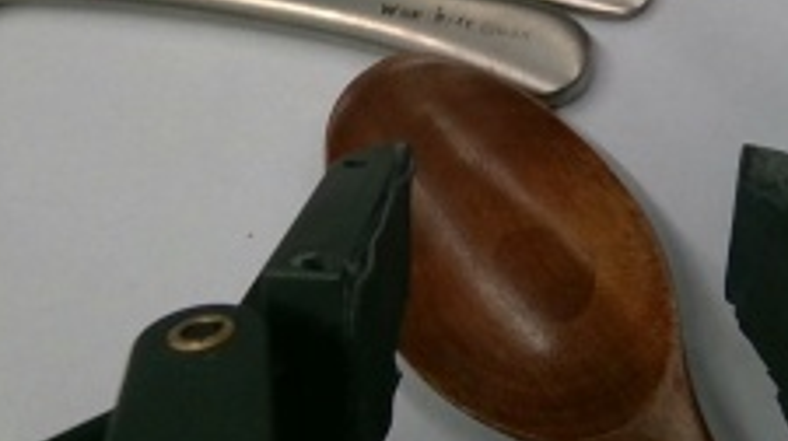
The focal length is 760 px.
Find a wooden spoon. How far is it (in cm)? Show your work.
Location: (541, 320)
Edge pixels: (426, 373), (667, 276)
Apparent size = √((667 − 426)² + (373 − 276)²) = 260 px
True size ≈ 3.2 cm
Depth = focal length × true size / apparent size = 760 × 3.2 / 260 = 9.4 cm
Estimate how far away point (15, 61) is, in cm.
15.7
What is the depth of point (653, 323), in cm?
9.3
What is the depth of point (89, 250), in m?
0.14
